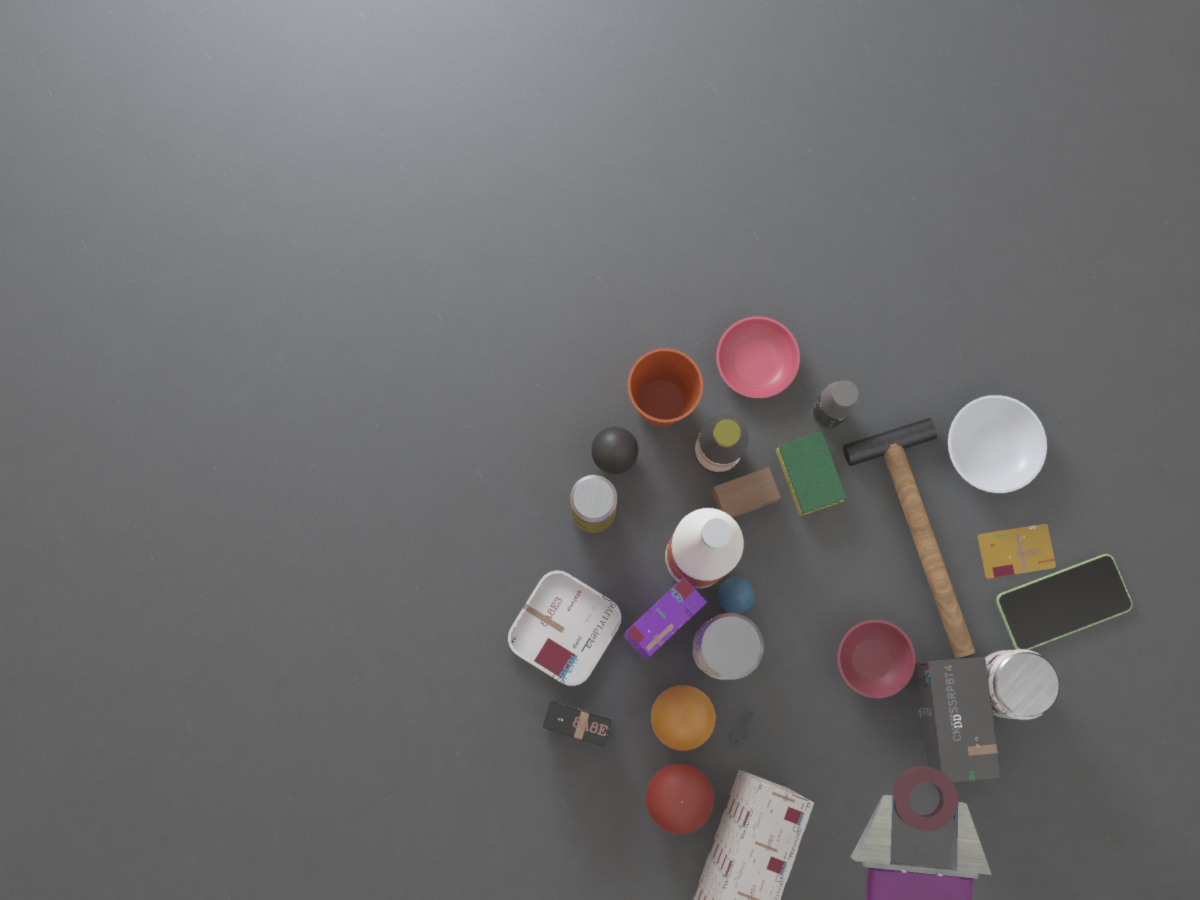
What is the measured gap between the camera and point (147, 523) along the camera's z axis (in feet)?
5.964

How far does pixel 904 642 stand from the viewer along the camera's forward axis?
1.776 m

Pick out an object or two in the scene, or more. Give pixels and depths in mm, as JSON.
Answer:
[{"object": "hammer", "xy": [917, 518], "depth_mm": 1796}]

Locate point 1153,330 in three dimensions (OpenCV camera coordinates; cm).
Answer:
(68.1, -14.7, 185.8)

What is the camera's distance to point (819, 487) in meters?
1.795

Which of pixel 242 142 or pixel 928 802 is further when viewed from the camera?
pixel 242 142

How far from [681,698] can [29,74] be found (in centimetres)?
112.4

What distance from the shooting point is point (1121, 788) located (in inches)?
69.87

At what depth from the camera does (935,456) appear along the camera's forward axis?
1833 millimetres

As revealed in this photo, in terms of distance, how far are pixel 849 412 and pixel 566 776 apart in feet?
1.768

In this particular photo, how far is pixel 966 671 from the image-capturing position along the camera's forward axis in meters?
1.716

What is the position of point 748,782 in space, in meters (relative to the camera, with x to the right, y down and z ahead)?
(0.161, 0.361, 1.643)

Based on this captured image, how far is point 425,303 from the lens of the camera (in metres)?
1.860

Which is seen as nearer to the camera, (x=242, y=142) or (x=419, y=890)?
(x=419, y=890)

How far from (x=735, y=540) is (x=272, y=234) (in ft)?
2.333

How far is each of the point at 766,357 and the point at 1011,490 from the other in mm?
332

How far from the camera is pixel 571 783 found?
69.82 inches
